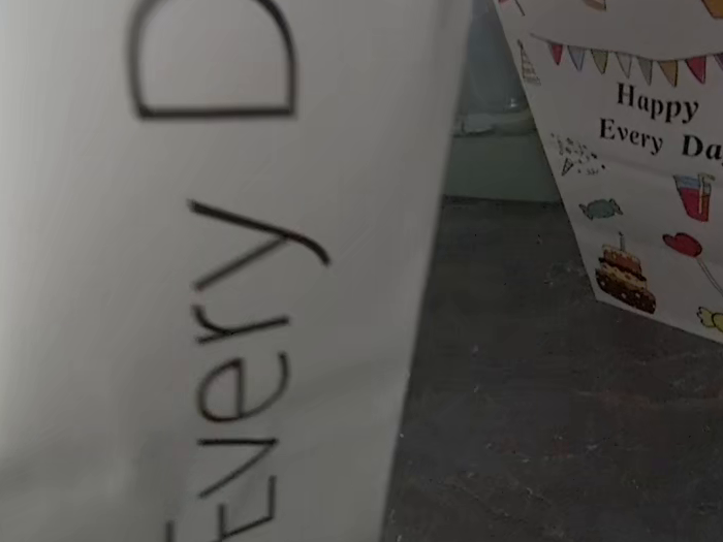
### Distance of the surface at x=663, y=372 from the lens?
0.472 metres

### Distance of the surface at x=502, y=501 from the lens?
0.468 metres

### Distance of the surface at x=699, y=11 from the lens?
0.315 metres

